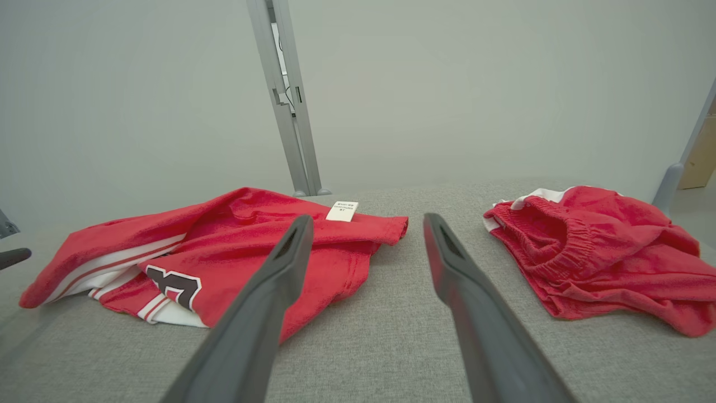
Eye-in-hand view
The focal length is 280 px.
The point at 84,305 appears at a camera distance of twenty-six centimetres.
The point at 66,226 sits forty-four centimetres from the camera.
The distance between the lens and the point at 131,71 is sixty-one centimetres.
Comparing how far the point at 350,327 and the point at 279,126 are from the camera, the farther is the point at 279,126.
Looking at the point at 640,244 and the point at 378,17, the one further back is the point at 378,17.
